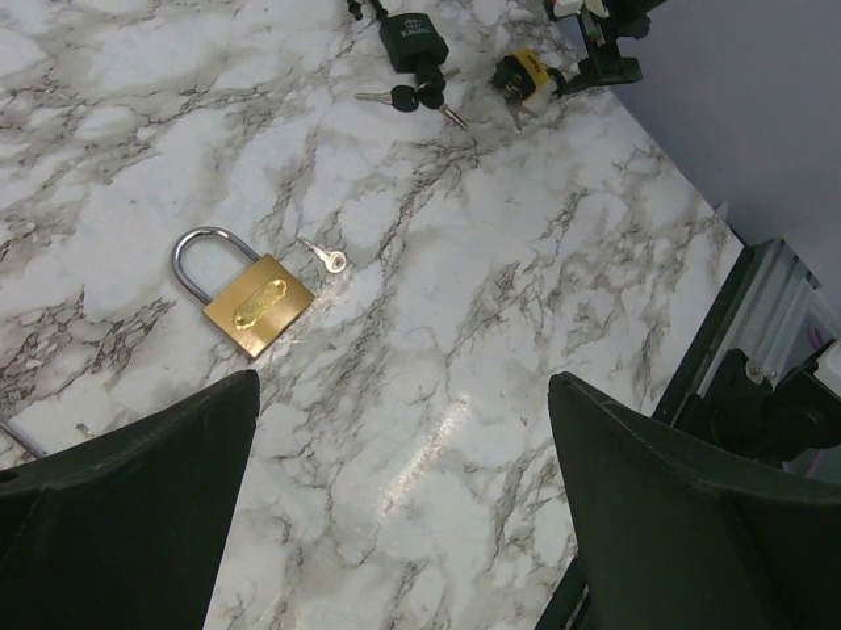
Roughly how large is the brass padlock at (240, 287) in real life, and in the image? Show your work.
Real span ≈ 10.2 cm
Opposite edges: (184, 235), (285, 329)
Span in pixels = √((285 − 184)² + (329 − 235)²) = 138 px
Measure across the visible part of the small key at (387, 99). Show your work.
Real span ≈ 5.9 cm
Opposite edges: (356, 99), (417, 99)
Span in pixels = 417 − 356 = 61 px
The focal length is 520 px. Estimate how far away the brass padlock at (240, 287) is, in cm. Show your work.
Depth = focal length × real span / span in pixels = 520 × 10.2 / 138 = 38.4 cm
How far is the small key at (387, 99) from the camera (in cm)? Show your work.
Depth = focal length × real span / span in pixels = 520 × 5.9 / 61 = 50.3 cm
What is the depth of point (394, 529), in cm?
38.7
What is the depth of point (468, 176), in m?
0.51
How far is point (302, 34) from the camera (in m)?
0.48
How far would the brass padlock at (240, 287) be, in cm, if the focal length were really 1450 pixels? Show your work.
Depth = focal length × real span / span in pixels = 1450 × 10.2 / 138 = 107.2 cm
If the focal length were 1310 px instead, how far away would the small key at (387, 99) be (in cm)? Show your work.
Depth = focal length × real span / span in pixels = 1310 × 5.9 / 61 = 126.7 cm
